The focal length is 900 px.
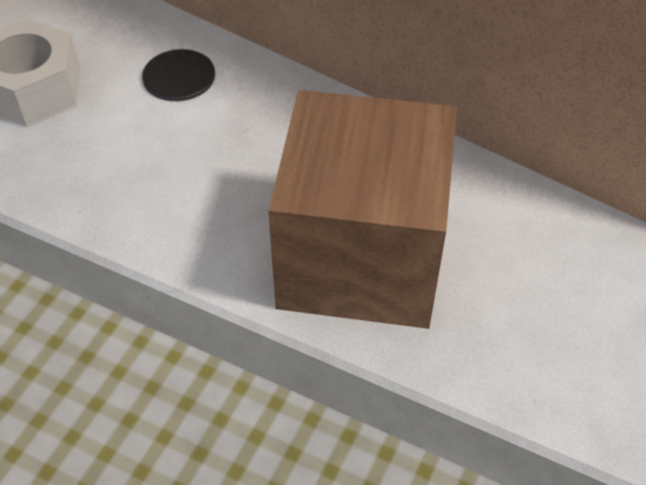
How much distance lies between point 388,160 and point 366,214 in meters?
0.020

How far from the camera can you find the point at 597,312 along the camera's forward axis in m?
0.263

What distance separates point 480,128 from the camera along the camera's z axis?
0.298 m

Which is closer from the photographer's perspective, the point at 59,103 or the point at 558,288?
the point at 558,288

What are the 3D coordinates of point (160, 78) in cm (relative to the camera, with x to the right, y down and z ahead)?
(-5.8, -5.8, 32.1)

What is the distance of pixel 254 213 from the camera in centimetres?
28.6

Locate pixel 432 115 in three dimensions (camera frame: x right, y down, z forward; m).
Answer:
(0.030, -0.035, 0.249)

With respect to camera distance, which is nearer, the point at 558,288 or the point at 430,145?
the point at 430,145

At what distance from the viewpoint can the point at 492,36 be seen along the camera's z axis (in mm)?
269

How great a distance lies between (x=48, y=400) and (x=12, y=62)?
3.489 feet

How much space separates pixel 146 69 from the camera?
0.324 meters

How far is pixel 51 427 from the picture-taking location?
1.277 metres

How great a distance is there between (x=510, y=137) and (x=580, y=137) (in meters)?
0.025

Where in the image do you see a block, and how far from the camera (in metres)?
(362, 208), 0.229 metres

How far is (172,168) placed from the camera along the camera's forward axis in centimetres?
29.8

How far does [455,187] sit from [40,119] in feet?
0.468

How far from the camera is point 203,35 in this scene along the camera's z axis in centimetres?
33.9

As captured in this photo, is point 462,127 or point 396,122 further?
point 462,127
